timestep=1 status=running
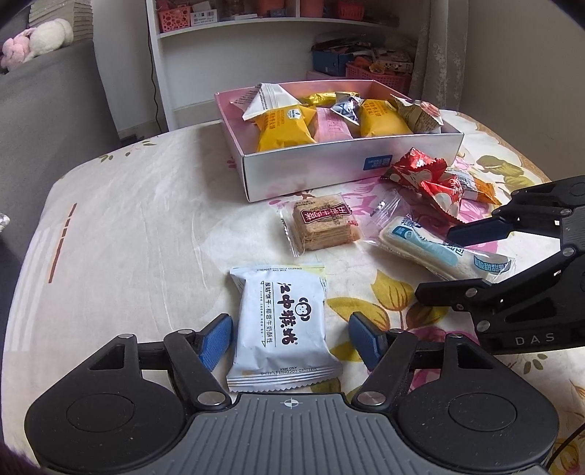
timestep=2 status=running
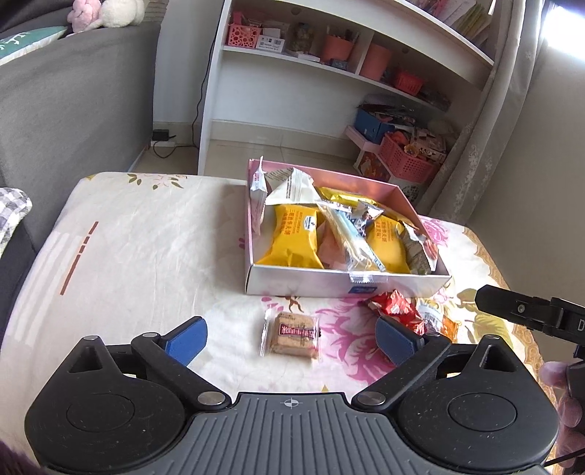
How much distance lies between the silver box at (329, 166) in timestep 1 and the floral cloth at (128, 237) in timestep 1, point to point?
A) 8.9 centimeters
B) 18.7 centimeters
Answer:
B)
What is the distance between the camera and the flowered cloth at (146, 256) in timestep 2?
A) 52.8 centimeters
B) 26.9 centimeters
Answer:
B)
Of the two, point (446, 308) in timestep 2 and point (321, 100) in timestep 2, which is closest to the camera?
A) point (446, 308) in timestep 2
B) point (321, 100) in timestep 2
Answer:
A)
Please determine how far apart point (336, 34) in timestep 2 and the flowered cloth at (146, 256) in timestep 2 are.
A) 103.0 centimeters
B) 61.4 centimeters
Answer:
A)
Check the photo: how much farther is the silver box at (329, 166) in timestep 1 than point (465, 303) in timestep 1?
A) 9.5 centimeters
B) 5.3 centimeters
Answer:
A)
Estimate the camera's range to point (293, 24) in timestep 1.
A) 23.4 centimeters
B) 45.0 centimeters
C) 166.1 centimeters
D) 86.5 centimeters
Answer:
D)
